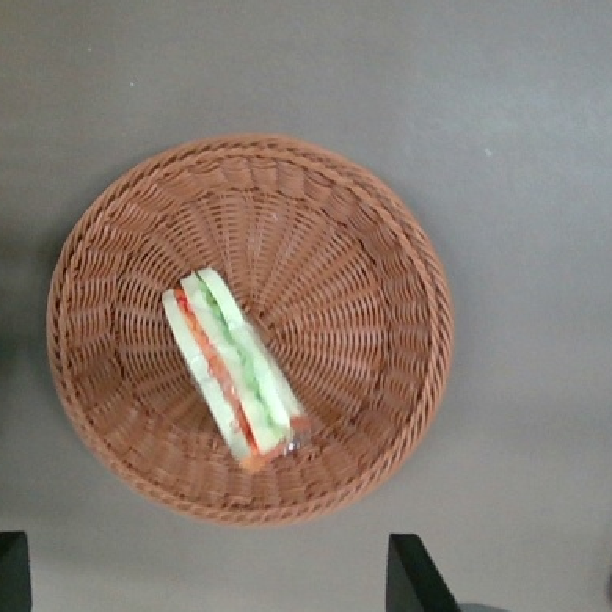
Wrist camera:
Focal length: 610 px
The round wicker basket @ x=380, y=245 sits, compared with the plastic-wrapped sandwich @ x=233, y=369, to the right in the photo.
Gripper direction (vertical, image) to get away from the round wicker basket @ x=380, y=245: down.
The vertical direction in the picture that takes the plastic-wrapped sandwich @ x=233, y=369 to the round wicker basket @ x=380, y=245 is up.
